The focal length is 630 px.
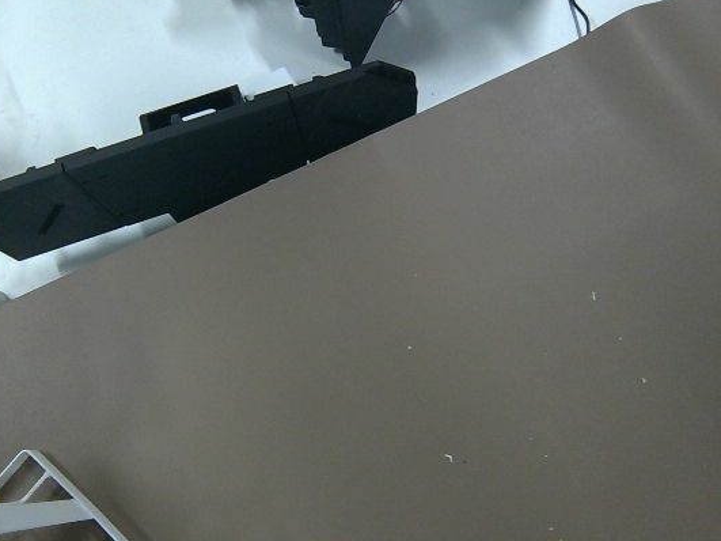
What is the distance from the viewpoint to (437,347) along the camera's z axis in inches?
18.97

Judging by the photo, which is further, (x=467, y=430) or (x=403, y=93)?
(x=403, y=93)

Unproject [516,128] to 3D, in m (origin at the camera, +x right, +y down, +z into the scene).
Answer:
(0.130, -0.118, 0.532)

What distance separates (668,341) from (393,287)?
0.210 m

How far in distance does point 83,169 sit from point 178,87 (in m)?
0.221

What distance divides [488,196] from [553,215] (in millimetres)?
54

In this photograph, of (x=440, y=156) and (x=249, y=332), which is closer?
(x=249, y=332)

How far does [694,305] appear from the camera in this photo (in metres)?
0.481

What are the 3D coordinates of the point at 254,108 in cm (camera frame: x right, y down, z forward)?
(-8.2, -12.6, 49.6)

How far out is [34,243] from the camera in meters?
0.573

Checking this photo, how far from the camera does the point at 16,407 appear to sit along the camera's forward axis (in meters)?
0.484

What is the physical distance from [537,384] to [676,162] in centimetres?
21.7

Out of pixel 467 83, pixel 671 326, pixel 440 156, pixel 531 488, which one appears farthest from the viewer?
pixel 467 83

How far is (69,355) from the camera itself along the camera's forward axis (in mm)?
494

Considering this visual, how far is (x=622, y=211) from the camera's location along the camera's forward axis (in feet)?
1.662

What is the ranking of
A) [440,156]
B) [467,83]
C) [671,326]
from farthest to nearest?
[467,83]
[440,156]
[671,326]

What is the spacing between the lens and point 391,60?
677 millimetres

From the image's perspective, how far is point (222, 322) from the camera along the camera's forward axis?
0.496 meters

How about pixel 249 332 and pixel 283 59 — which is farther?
pixel 283 59

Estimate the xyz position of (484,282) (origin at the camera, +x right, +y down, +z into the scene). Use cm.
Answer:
(9.7, 0.9, 49.5)

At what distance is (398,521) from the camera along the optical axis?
446mm

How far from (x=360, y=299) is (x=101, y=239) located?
29.0 centimetres

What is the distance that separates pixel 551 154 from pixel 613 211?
0.221 feet
